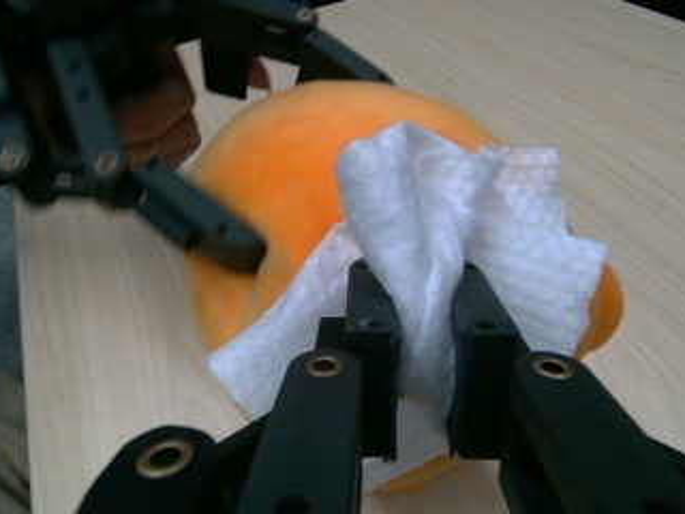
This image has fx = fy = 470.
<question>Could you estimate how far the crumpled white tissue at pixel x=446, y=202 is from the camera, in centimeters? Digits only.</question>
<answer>9.4</answer>
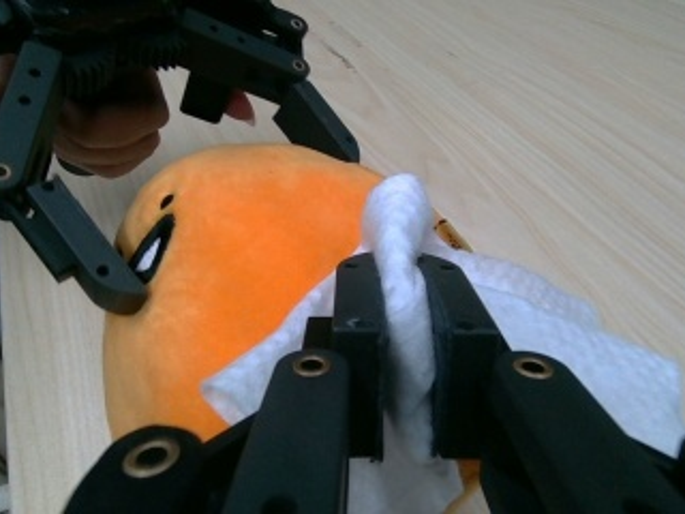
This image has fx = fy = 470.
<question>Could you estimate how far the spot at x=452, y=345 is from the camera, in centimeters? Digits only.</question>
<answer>7.1</answer>
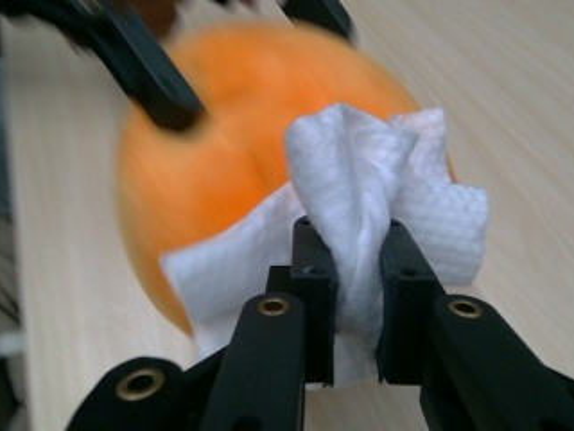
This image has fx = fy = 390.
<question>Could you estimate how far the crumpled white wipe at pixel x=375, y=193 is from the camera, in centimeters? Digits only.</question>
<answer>9.1</answer>
